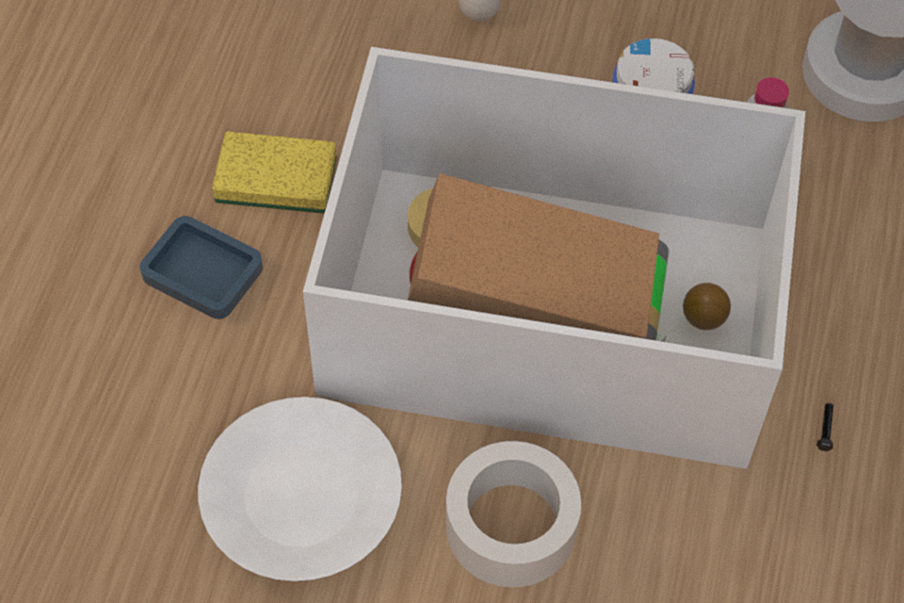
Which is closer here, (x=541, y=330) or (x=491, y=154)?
(x=541, y=330)

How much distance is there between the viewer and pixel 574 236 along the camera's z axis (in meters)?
1.374

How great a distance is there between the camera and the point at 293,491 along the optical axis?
55.27 inches

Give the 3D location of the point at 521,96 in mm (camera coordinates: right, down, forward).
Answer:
(61, -181, 1459)

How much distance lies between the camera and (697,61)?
166.9 cm

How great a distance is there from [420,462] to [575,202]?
31.0cm

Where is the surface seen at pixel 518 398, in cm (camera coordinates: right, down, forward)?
(5.6, 8.1, 139.4)

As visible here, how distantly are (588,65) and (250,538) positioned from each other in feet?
1.981

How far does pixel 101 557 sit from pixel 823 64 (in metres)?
0.830

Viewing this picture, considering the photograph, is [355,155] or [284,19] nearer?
[355,155]

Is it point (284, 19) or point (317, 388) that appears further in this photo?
point (284, 19)

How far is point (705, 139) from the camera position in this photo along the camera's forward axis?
146.2cm

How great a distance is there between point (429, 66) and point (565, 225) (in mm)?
195

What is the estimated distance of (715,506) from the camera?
140.5 centimetres

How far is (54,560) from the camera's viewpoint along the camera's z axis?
1.372 meters

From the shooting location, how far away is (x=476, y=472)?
136.6 centimetres

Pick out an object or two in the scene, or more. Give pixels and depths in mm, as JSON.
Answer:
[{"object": "box", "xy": [532, 260], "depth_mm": 1355}, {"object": "ball", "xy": [706, 306], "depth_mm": 1462}]

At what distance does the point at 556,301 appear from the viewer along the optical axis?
4.403 feet
